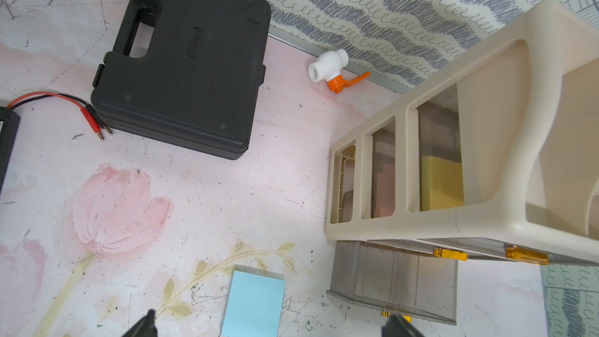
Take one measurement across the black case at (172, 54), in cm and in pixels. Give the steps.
Real size ≈ 19.2 cm
Edge pixels: (116, 39), (263, 78)
Size in the image = √((263 - 116)² + (78 - 39)²) = 152 px
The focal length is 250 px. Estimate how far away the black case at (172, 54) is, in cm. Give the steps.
Distance from the camera = focal length · real size / size in the image = 250 · 19.2 / 152 = 31.6 cm
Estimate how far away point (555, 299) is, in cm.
57.3
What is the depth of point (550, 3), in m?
0.176
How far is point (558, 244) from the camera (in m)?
0.177
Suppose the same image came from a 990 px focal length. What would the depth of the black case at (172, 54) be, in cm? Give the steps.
Distance from the camera = focal length · real size / size in the image = 990 · 19.2 / 152 = 125.1 cm
